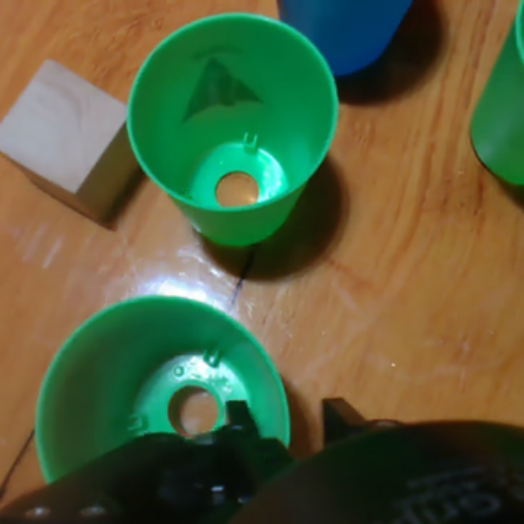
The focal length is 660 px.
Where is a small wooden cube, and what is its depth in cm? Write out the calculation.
Position in the image: (61, 137)
Edge pixels: (15, 104), (132, 177)
Apparent size = sqrt((132 - 15)^2 + (177 - 104)^2) = 138 px
Real size ≈ 6.5 cm
Depth = focal length * real size / apparent size = 660 * 6.5 / 138 = 31.1 cm
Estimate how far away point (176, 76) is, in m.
0.266
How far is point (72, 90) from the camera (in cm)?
29.3
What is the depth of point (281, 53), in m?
0.254
